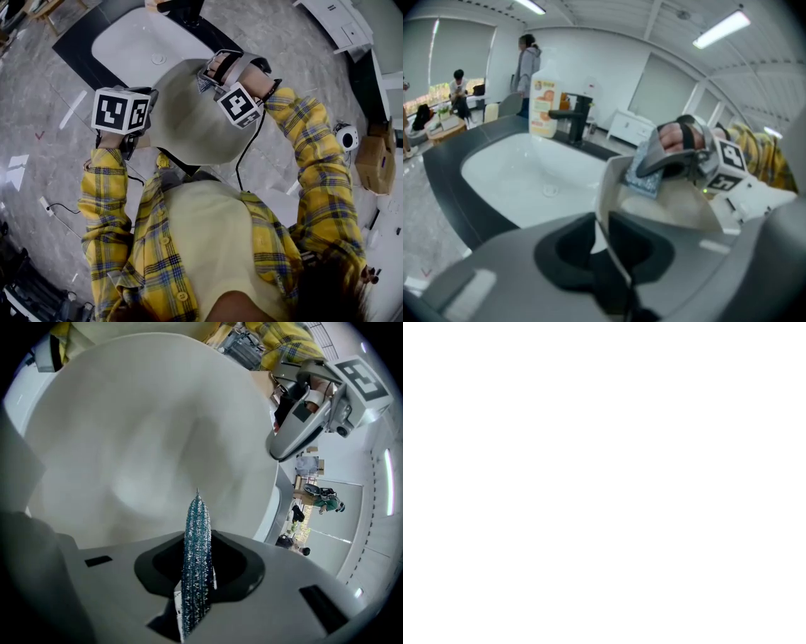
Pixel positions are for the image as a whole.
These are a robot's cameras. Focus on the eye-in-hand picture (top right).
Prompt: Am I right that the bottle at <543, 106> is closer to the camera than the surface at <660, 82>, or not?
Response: Yes.

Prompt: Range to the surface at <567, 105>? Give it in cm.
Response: 260.9 centimetres.

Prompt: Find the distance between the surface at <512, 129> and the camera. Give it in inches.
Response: 13.8 inches.

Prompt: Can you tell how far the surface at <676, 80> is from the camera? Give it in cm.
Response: 209.0 centimetres.

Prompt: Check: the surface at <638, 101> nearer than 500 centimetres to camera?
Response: Yes.

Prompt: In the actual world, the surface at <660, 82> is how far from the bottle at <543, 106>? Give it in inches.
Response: 123.4 inches.

